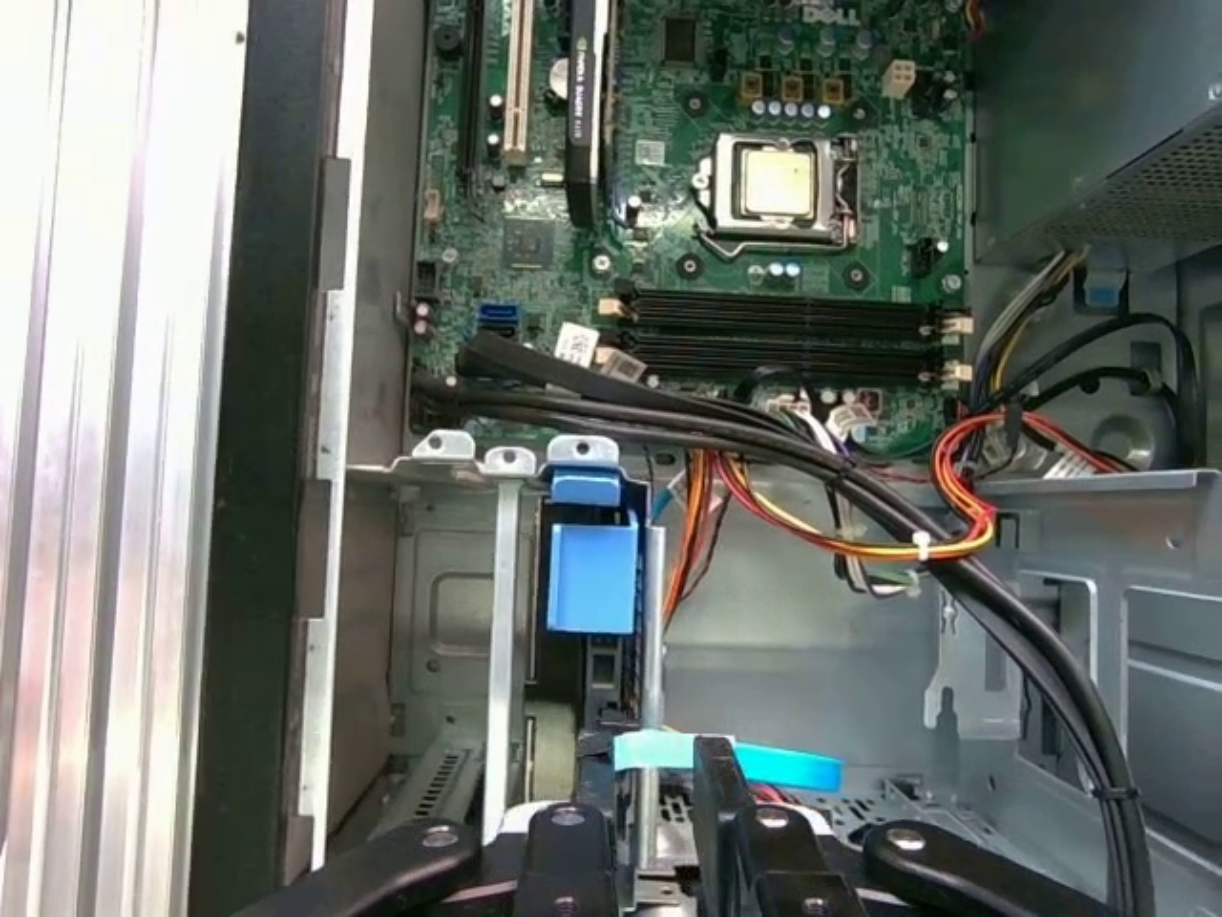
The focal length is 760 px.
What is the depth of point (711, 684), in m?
0.337
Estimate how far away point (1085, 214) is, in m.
0.290
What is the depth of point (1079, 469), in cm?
29.1
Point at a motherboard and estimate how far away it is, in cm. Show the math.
Location: (694, 195)
Edges: (420, 221), (964, 226)
Size in the image = sqrt((964 - 420)^2 + (226 - 221)^2) = 544 px
Physical size: about 24.4 cm
Distance from the camera = focal length * physical size / size in the image = 760 * 24.4 / 544 = 34.1 cm
